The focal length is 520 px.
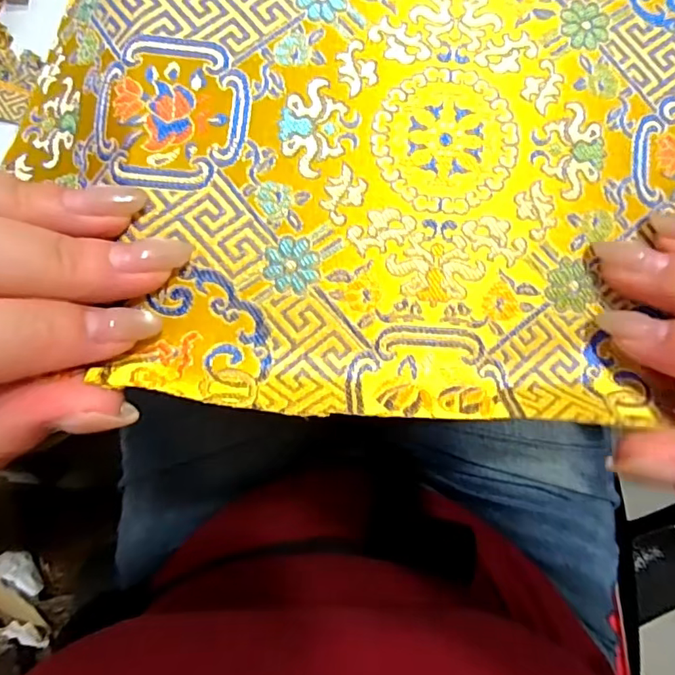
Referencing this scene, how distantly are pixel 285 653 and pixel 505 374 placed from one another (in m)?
0.163

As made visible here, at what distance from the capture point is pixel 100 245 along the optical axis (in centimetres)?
12.4

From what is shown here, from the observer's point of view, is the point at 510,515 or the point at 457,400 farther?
the point at 510,515

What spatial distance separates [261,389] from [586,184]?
10.6 cm

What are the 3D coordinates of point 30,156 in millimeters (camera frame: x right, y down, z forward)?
(-92, -55, 152)

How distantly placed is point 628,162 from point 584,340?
54 millimetres

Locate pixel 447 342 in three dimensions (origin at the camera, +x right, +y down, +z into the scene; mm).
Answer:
(30, 0, 142)

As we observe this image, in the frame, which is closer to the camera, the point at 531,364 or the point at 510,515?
the point at 531,364

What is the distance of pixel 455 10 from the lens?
0.138m

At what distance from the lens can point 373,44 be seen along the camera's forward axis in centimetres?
13.8

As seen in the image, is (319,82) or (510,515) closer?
(319,82)

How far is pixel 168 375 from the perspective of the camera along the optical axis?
133mm

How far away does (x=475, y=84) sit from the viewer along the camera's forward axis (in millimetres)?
139

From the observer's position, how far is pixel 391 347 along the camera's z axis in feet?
0.464

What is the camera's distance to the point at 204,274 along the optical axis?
138mm

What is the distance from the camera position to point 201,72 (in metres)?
0.136

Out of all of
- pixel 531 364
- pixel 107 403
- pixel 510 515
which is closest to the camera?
pixel 107 403

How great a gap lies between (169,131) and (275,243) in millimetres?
42

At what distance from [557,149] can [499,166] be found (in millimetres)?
18

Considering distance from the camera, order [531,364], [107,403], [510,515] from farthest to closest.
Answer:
[510,515], [531,364], [107,403]

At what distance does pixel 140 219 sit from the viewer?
13.6 centimetres

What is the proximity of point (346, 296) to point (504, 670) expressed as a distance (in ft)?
0.621

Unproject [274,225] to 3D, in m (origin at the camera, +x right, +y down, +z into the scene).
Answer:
(-0.017, -0.031, 0.138)
